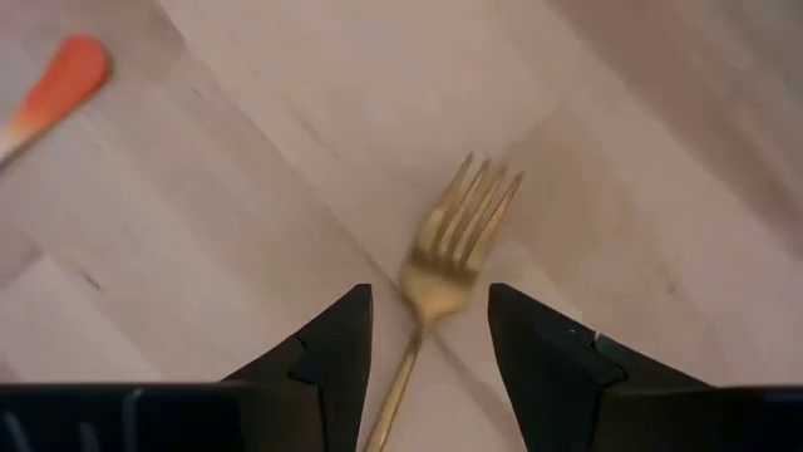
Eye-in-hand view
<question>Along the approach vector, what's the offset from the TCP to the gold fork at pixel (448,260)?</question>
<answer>4.2 cm</answer>
